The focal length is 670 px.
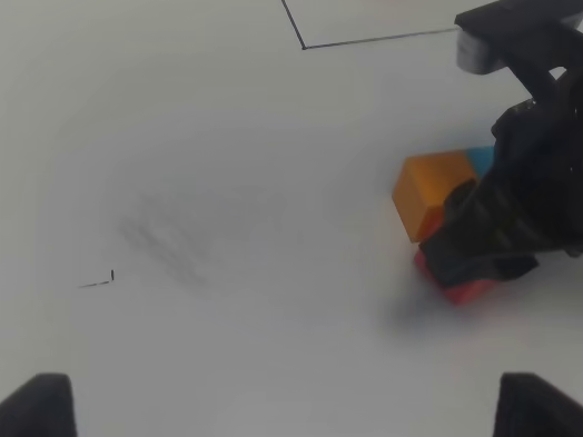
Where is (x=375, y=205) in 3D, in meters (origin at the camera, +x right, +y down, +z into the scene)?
(0.053, -0.008, 0.431)

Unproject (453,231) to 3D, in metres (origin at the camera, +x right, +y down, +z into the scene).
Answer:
(0.081, 0.007, 0.339)

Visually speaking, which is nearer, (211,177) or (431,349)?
(431,349)

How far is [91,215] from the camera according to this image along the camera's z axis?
405 mm

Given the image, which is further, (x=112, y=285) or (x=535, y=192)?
(x=112, y=285)

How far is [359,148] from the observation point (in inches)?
18.00

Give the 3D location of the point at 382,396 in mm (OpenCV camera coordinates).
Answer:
(48, 94, 359)

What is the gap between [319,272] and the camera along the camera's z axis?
1.306ft

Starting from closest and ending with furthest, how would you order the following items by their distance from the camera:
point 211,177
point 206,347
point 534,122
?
point 534,122
point 206,347
point 211,177

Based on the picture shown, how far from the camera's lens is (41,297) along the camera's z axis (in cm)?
37.1

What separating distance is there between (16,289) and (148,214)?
0.087 meters

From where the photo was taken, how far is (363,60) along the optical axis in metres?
0.508

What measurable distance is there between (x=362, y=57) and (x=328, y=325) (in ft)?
0.737

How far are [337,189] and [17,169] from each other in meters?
0.202

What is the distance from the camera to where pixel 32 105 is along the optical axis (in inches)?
17.74

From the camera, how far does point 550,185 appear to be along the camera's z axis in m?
0.308

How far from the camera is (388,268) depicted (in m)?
0.405

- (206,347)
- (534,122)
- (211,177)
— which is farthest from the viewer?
(211,177)

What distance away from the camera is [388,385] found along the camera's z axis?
362 mm

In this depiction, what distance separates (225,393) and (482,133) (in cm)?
25.7

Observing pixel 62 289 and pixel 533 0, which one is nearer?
pixel 533 0

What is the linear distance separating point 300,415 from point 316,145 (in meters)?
0.186

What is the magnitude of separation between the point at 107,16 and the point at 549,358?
38.5 centimetres
